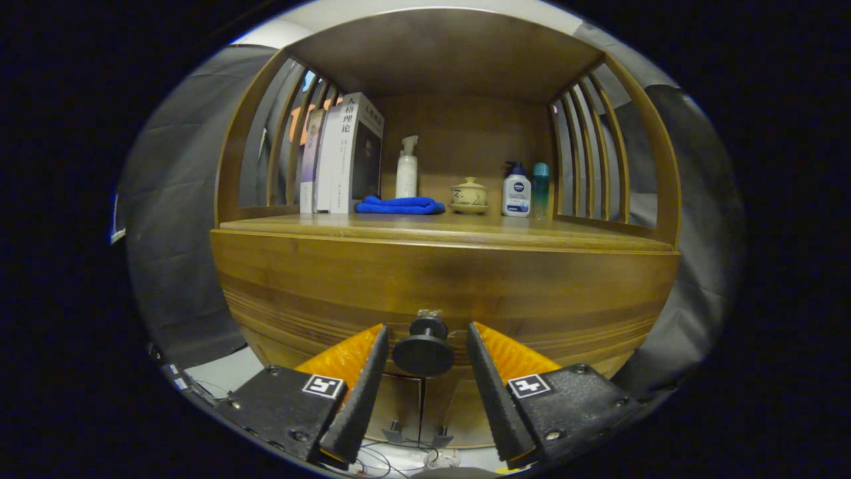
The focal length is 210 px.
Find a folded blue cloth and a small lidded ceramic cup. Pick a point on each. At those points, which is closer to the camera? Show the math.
Folded blue cloth: at (399, 206), depth ≈ 34.4 cm
Small lidded ceramic cup: at (469, 193), depth ≈ 39.2 cm
Comparison: 34.4 < 39.2
Closer: folded blue cloth
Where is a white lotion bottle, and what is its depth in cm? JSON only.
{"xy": [517, 192], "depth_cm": 42.0}
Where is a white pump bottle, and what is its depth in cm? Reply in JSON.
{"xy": [407, 170], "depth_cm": 43.1}
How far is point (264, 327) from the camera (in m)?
0.157
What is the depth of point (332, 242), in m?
0.132
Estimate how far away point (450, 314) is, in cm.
13.5
